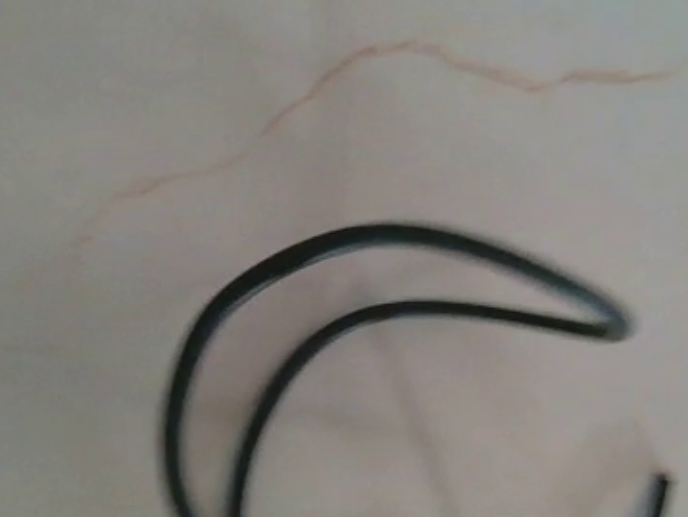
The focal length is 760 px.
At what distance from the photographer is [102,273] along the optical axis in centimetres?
12.6

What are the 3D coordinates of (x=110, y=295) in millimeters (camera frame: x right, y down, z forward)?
(-39, 6, 127)

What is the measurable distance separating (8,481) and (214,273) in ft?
0.158

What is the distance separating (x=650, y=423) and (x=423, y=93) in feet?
0.280

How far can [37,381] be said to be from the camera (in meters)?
0.122

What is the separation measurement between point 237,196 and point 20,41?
0.142 ft

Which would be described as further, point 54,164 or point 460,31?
point 460,31

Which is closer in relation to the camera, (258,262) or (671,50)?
(258,262)

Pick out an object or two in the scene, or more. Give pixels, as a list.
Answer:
- black cable (216, 362)

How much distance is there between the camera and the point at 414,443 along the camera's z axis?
14.3 centimetres

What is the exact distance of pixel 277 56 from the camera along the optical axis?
139mm

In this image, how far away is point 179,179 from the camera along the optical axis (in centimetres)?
13.2

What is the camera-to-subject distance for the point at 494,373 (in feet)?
0.492

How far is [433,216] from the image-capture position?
0.484 ft

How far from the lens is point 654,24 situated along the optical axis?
6.60 inches

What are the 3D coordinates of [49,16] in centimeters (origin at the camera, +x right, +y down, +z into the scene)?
(-4.9, -4.0, 12.6)

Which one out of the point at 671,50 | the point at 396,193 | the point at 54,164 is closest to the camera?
the point at 54,164
